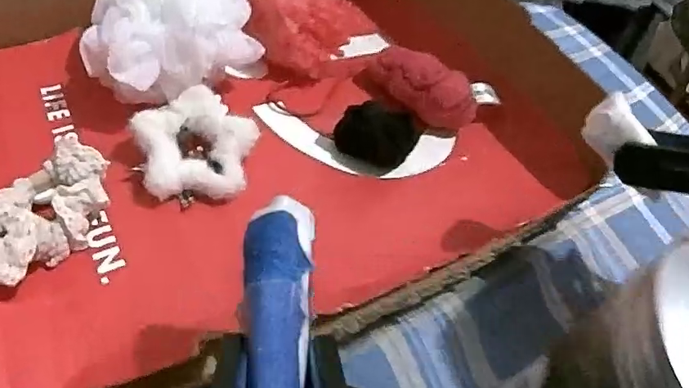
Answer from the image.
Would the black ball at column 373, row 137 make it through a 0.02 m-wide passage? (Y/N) N
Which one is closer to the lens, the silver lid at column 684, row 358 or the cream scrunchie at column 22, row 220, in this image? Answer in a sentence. Comparing the silver lid at column 684, row 358 with the cream scrunchie at column 22, row 220, the nearer to the camera is the silver lid.
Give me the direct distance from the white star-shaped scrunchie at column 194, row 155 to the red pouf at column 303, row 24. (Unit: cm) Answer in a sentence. The distance of the white star-shaped scrunchie at column 194, row 155 from the red pouf at column 303, row 24 is about 10.6 cm.
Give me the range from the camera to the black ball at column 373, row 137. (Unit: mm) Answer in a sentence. The black ball at column 373, row 137 is at a depth of 250 mm.
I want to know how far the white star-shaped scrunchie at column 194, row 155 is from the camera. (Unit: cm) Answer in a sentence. Measured from the camera, the white star-shaped scrunchie at column 194, row 155 is 24.2 cm away.
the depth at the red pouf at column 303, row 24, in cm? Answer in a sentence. Looking through the camera, the red pouf at column 303, row 24 is about 27.7 cm away.
